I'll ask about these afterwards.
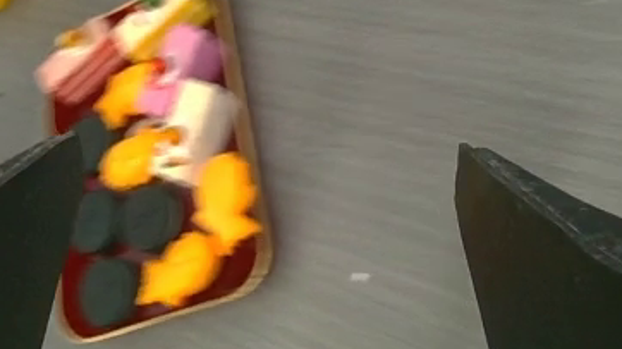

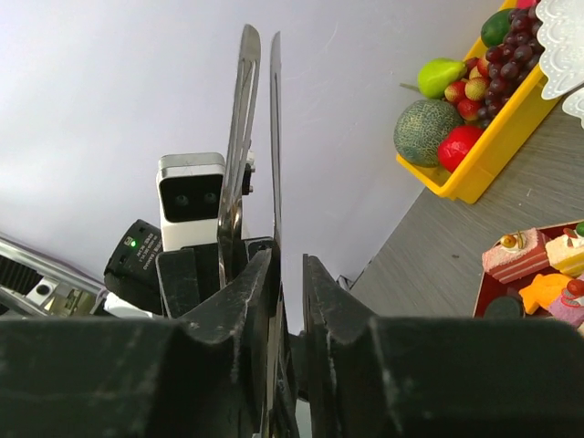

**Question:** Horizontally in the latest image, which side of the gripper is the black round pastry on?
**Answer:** Right

